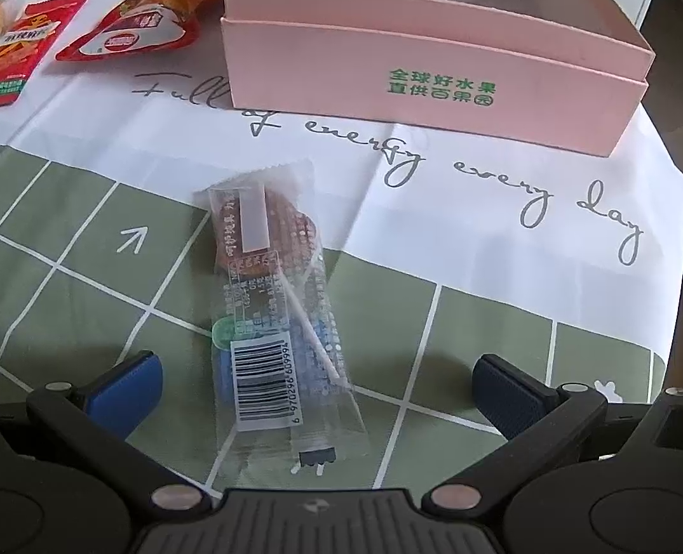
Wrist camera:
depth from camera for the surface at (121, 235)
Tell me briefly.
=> Depth: 7.1 in.
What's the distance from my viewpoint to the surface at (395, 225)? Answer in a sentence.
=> It's 7.4 in away.
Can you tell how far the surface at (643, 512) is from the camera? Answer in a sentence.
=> It's roughly 1.9 in from the lens.
